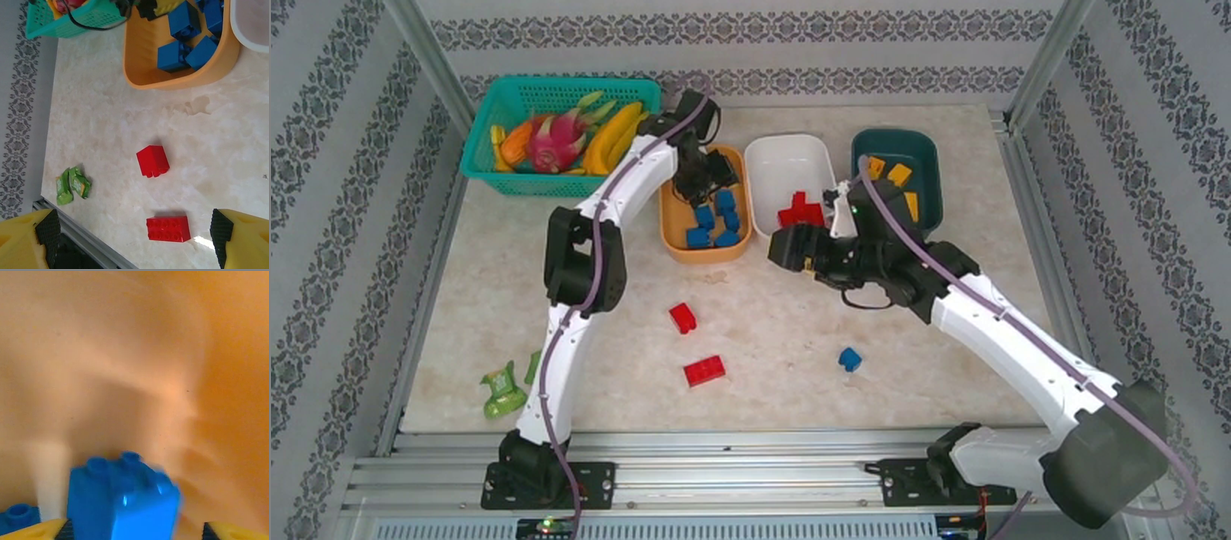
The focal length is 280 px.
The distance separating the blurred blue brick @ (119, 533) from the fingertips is 0.8 cm.
